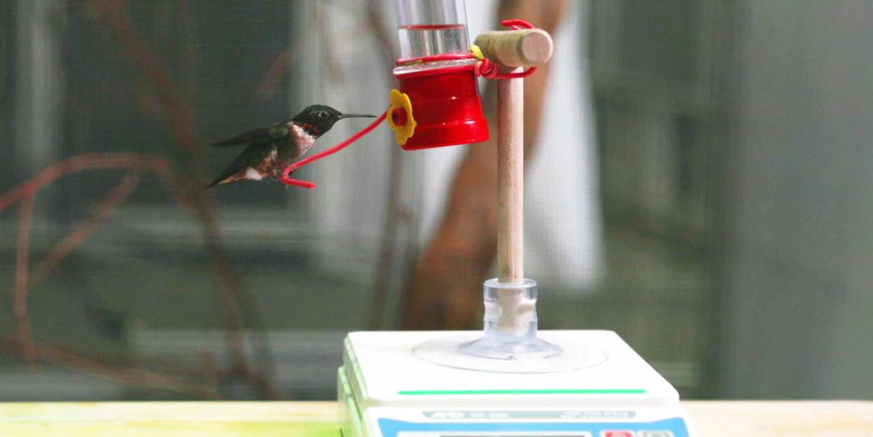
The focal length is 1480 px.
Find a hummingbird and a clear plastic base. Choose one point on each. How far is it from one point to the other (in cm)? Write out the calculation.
Hummingbird: at (277, 145), depth: about 74.3 cm
Clear plastic base: at (510, 338), depth: about 75.2 cm
Offset in the image plane: about 15.3 cm
Depth offset = 75.2 - 74.3 = 0.9 cm
Distance = sqrt(offset in the image plane^2 + depth offset^2) = sqrt(15.3^2 + 0.9^2) = 15.3 cm
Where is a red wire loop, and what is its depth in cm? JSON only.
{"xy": [325, 154], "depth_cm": 75.2}
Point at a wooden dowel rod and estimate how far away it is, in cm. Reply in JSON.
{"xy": [511, 181], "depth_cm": 74.2}
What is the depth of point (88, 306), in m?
0.90
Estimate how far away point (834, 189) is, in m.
0.92
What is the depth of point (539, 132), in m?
0.90
